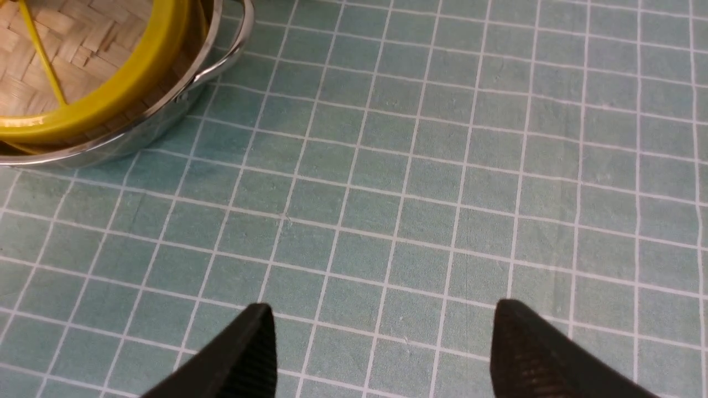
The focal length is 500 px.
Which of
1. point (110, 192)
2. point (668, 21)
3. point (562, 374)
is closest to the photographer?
point (562, 374)

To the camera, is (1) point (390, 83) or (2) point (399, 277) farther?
(1) point (390, 83)

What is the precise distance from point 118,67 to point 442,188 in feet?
0.920

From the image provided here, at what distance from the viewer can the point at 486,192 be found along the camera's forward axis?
1.418 feet

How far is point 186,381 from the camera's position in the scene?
0.082 meters

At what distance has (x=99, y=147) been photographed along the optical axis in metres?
0.389

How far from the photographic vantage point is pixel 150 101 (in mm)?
413

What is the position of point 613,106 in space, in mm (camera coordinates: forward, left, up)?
(458, -226, 92)

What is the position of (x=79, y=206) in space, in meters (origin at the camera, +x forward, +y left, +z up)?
(0.441, 0.249, 0.001)

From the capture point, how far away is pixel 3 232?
0.434m

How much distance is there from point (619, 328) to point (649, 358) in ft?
0.095

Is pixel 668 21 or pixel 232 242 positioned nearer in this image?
pixel 232 242

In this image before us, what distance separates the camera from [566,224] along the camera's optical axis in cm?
41.8

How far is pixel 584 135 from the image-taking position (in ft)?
1.471

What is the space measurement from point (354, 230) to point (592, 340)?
0.204 m

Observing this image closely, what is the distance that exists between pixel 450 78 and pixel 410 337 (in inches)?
9.64

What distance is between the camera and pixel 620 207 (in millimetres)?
422

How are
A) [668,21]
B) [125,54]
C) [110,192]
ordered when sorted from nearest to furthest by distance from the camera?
[125,54] → [110,192] → [668,21]

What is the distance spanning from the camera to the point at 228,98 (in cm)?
47.8

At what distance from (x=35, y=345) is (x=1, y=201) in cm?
13.9

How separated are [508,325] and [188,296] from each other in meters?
0.353

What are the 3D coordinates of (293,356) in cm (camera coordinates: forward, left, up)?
(38.7, 5.4, -11.5)

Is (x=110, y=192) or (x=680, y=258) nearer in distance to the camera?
(x=680, y=258)
